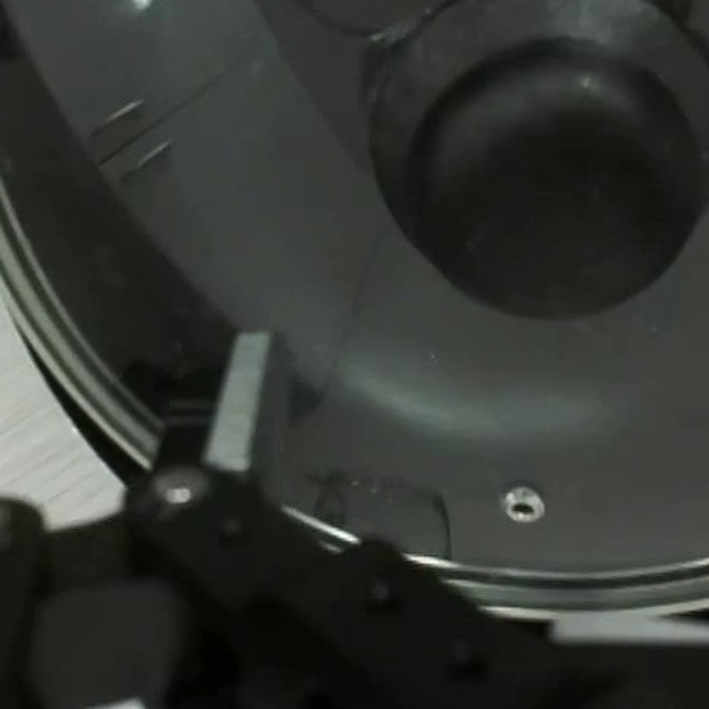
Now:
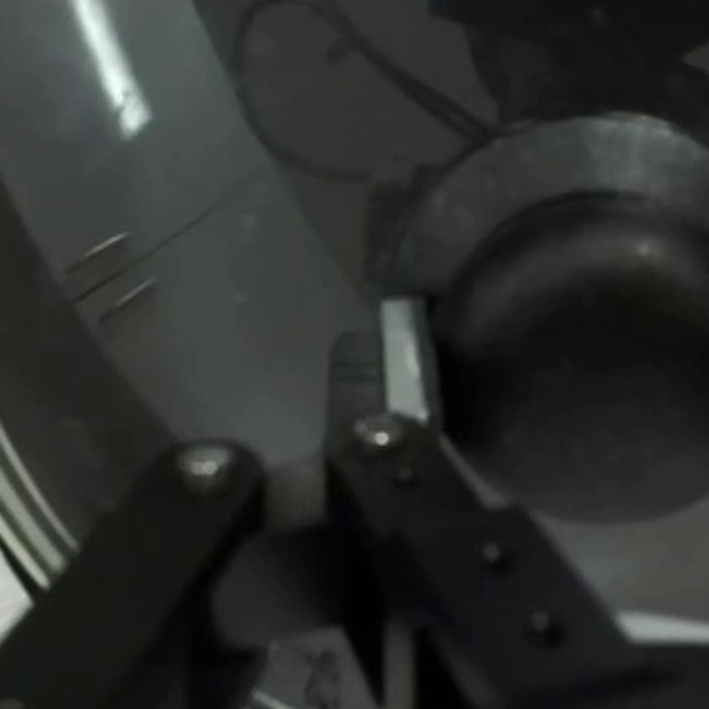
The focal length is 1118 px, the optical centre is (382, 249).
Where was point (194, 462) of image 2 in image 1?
on the gripper
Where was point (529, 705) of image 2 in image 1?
on the gripper
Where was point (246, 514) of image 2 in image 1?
on the gripper
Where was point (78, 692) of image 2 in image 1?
on the gripper
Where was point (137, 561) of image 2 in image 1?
on the gripper
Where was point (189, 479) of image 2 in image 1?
on the gripper
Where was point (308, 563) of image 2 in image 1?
on the gripper
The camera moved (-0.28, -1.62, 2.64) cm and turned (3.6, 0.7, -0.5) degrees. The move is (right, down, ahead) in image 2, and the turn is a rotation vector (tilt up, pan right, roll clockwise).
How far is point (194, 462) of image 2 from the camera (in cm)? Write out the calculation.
Same point in image 1: it moves with the camera, so can't triangulate
Depth by eye ≈ 11.7 cm
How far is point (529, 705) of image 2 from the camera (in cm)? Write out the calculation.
Same point in image 1: it moves with the camera, so can't triangulate
Depth by eye ≈ 8.0 cm
